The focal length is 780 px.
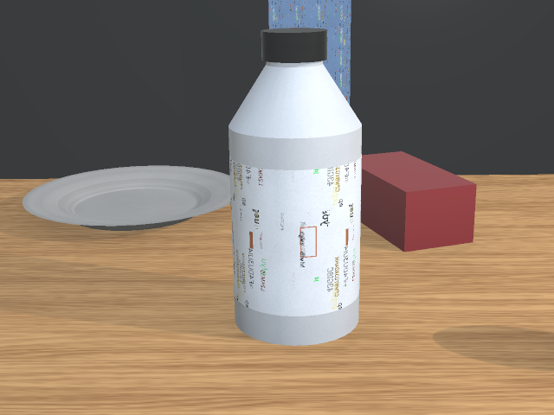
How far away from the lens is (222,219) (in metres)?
0.55

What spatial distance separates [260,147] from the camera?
341 mm

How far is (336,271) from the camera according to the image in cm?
35.9

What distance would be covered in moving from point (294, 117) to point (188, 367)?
0.12m

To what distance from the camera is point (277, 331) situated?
1.192ft

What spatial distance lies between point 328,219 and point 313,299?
3.9 centimetres

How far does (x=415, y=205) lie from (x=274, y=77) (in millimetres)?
165

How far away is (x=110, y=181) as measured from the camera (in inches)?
24.27

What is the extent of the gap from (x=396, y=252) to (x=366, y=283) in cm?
5.5

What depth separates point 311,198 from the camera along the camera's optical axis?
34.3 centimetres

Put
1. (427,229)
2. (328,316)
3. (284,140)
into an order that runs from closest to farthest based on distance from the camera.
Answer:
(284,140)
(328,316)
(427,229)

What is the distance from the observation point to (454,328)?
1.240 feet

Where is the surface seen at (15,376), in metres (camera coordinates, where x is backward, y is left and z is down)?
(-0.340, 0.115, 0.074)

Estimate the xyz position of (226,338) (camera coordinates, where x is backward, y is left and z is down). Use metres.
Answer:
(-0.372, 0.024, 0.063)

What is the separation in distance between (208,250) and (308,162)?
16.8 cm

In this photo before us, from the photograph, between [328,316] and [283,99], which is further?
[328,316]

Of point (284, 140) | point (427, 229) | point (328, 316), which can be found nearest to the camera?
point (284, 140)

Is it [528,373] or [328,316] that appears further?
[328,316]

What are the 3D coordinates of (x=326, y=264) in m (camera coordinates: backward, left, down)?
(-0.355, -0.023, 0.026)

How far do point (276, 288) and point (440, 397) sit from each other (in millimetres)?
87

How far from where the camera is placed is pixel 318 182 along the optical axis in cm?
34.2

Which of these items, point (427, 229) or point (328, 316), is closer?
point (328, 316)

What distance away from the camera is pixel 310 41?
34.0cm
